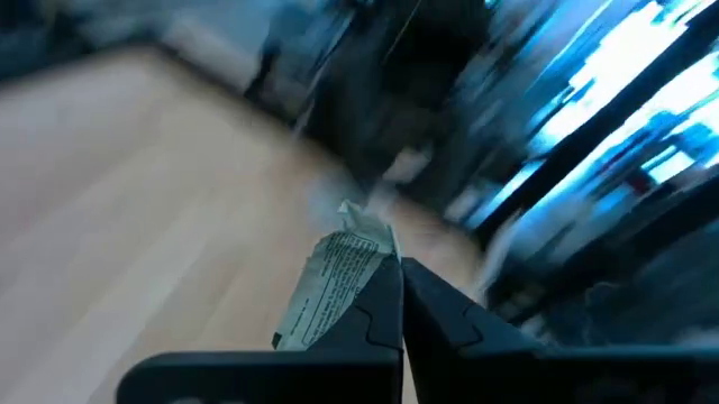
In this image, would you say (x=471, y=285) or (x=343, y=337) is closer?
(x=343, y=337)

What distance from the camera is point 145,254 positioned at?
0.376 metres

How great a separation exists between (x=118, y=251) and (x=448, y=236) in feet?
1.764

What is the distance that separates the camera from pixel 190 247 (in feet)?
1.341

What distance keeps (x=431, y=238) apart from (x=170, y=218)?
17.16 inches

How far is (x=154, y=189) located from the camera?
0.435 metres

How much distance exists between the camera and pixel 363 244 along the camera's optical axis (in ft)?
0.406

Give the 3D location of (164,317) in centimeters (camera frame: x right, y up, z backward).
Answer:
(-18.9, -10.6, -34.4)

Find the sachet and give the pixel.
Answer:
(330,281)

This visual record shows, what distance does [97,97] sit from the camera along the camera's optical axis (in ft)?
1.597

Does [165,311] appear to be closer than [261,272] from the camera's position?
Yes

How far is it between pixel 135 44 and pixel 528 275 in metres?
0.857

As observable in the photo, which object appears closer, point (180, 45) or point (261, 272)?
point (261, 272)

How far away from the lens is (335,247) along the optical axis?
0.126 meters

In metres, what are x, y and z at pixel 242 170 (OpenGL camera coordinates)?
(-0.178, 0.053, -0.537)

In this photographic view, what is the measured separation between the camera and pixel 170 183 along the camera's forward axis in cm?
45.4

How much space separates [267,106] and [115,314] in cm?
45.6

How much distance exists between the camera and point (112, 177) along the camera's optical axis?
1.368ft
